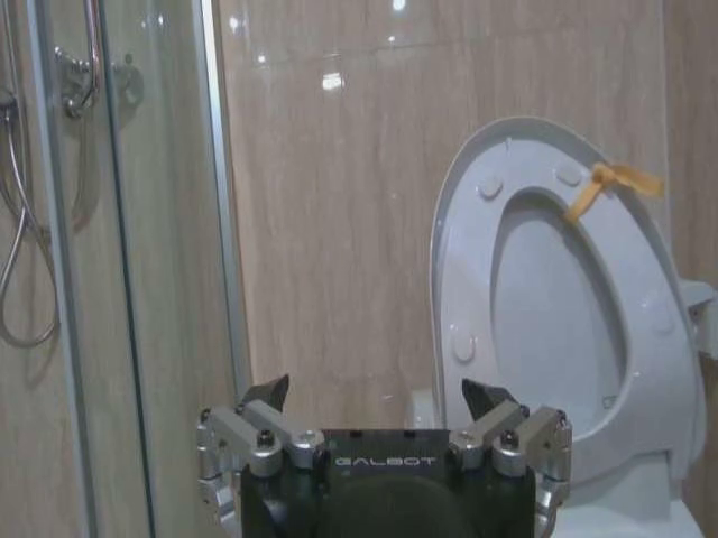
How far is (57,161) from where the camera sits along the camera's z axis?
44.0 centimetres

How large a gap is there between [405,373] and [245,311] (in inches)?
16.36

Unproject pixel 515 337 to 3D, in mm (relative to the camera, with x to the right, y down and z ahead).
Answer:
(254, 83, 613)

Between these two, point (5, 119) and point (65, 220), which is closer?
point (65, 220)

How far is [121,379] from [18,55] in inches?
29.06

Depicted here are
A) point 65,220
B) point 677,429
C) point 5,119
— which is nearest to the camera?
point 65,220

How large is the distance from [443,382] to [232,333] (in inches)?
21.80

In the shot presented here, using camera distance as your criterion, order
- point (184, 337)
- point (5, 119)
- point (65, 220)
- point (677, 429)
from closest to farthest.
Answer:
point (65, 220), point (677, 429), point (184, 337), point (5, 119)

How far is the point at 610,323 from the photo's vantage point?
0.588 meters

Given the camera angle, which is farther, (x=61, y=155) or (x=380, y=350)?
(x=380, y=350)

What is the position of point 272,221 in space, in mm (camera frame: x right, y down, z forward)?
(-228, -94, 902)

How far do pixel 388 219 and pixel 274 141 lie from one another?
1.036 ft

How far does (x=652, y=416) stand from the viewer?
1.777 feet

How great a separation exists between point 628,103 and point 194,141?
3.399ft

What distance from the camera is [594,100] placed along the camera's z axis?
2.934 feet

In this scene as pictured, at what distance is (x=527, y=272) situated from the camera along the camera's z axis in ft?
2.031

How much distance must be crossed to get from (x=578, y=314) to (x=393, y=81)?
56.9cm

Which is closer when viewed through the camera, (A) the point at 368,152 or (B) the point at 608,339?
(B) the point at 608,339

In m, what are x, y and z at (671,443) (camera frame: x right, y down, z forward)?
(0.465, 0.195, 0.549)

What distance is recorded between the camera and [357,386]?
916 millimetres

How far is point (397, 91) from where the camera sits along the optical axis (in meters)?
0.890

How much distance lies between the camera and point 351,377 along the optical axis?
3.002 feet

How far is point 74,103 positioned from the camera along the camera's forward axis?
46.3 cm
